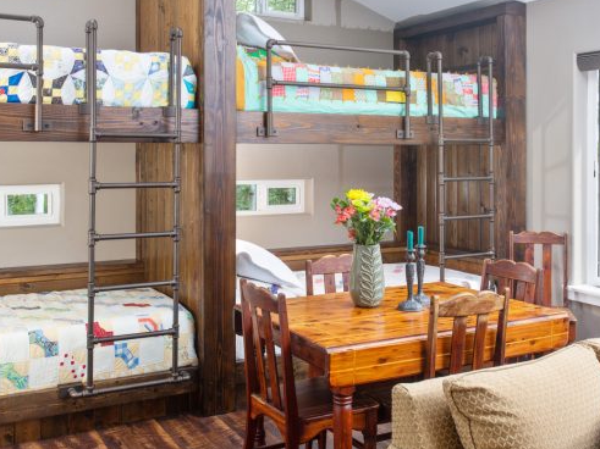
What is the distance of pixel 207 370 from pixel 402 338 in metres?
1.56

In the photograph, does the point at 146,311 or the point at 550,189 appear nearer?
the point at 146,311

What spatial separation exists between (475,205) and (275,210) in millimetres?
1468

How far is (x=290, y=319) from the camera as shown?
125 inches

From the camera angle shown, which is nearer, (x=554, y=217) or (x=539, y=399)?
(x=539, y=399)

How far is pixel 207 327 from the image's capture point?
13.6 ft

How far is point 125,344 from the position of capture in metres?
3.97

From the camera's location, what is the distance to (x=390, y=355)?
2.88 m

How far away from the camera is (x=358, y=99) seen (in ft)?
14.8

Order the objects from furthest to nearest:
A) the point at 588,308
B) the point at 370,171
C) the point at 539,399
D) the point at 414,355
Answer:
the point at 370,171
the point at 588,308
the point at 414,355
the point at 539,399

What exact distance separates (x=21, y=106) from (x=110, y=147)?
135 centimetres

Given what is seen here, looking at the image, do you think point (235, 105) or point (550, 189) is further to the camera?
point (550, 189)

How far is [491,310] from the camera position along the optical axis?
295cm

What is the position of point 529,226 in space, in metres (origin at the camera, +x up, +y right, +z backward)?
(-0.01, 1.56, -5.24)

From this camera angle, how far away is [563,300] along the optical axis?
4924 millimetres

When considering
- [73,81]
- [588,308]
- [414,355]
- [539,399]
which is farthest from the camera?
[588,308]

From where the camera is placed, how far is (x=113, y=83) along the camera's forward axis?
3897mm

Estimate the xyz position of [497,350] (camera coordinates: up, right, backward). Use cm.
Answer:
(-51, 79, -310)

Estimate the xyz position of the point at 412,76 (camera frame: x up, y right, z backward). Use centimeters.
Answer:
(91, 69, -471)

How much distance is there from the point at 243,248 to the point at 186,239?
1.09 ft

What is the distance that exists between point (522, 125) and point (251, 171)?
1895mm

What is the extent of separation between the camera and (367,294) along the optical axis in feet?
11.0

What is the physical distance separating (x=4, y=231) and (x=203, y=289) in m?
1.48
